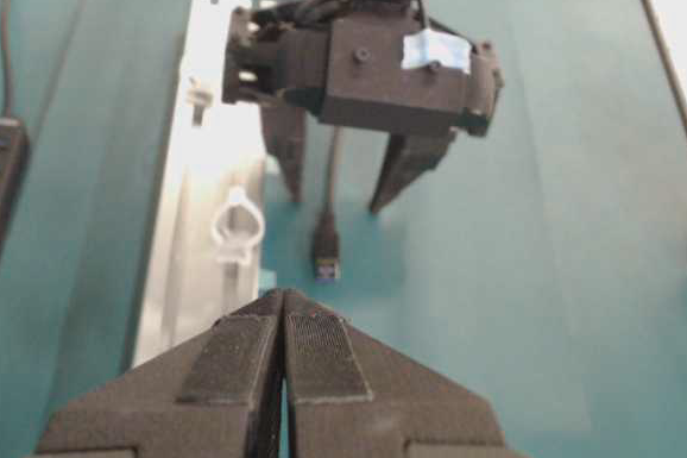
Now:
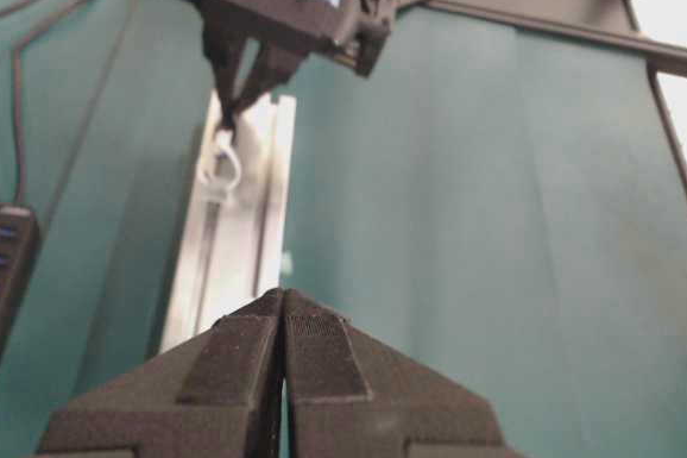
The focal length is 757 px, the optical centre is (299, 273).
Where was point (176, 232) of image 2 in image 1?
[163, 137]
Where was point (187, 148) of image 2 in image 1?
[169, 56]
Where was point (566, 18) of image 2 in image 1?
out of view
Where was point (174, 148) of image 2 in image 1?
[157, 56]
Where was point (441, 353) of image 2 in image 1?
[425, 244]
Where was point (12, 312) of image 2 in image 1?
[7, 217]
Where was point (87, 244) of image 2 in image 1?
[76, 152]
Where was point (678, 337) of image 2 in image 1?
[658, 221]
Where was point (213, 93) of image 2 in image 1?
[194, 0]
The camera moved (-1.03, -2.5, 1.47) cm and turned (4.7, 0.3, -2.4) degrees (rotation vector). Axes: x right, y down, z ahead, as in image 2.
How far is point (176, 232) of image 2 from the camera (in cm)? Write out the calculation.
Match in image 1: (163, 137)
Lens distortion: small
With the camera's turn undone = (163, 137) rotated by (-4.7, -0.3, 2.4) degrees = (165, 195)
Parallax in y = 195 - 232 = -37 px
Pixels from centre = 195 - 273 = -78 px
Depth = (focal length · move down - pixels from centre · move ahead) / parallax = (757 · (-2.5) - (-78) · 1.47) / (-37) = (-1892.5 - (-114.66)) / (-37) = -1777.84 / (-37) = 48.0 cm
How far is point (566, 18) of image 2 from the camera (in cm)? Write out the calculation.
Match in image 1: out of view, so can't triangulate
Depth by eye ≈ 72.5 cm
